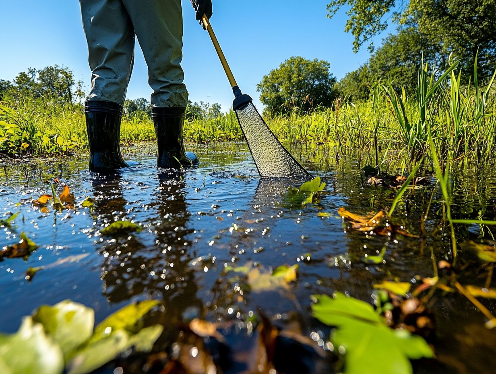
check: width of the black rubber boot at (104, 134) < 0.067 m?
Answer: No
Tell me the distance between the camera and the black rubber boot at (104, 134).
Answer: Looking through the camera, the black rubber boot at (104, 134) is about 1.31 m away.
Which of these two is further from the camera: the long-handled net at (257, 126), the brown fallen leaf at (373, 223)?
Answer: Between the long-handled net at (257, 126) and the brown fallen leaf at (373, 223), the object deeper in the scene is the long-handled net.
